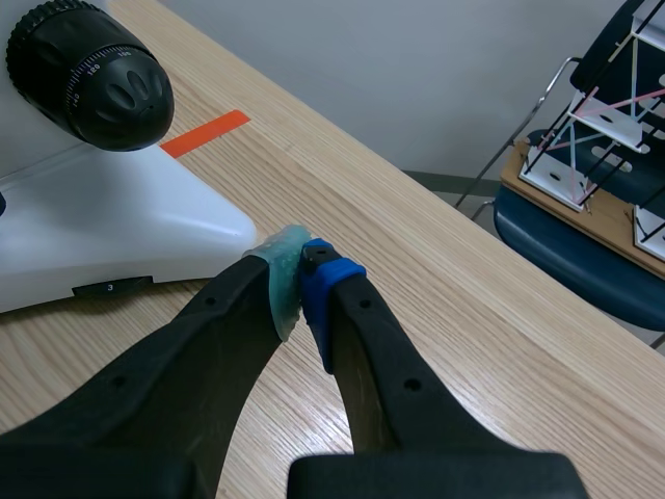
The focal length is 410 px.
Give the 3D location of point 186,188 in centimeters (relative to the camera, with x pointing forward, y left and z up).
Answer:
(25.5, 9.6, 3.7)

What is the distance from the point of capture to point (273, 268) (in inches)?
4.37

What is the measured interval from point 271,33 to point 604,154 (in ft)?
2.872

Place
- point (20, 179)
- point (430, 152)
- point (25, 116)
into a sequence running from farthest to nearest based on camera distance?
point (430, 152) > point (20, 179) > point (25, 116)

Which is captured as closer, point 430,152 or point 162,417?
point 162,417

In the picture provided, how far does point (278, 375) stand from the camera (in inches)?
9.96

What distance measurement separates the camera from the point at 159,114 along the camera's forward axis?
18.0 centimetres

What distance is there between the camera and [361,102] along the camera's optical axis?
1.116 m

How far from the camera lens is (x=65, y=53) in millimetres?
163

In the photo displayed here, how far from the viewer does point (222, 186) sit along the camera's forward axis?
1.099 ft

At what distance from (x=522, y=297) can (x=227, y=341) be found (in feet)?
0.994

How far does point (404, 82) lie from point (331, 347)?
1.110 metres

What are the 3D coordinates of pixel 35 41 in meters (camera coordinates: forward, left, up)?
(0.163, 0.124, 0.084)

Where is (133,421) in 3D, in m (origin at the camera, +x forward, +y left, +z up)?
(0.059, 0.030, -0.026)

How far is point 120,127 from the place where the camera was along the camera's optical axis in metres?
0.171

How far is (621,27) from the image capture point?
850mm

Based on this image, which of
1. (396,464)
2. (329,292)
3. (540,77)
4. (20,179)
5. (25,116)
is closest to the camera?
(396,464)

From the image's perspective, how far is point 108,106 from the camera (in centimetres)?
16.6

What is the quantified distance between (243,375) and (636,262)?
0.997 m

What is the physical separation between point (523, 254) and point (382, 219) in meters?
0.613

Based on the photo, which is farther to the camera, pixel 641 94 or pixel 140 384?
pixel 641 94

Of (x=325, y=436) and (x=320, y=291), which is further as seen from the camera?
(x=325, y=436)

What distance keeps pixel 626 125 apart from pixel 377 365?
1025 mm
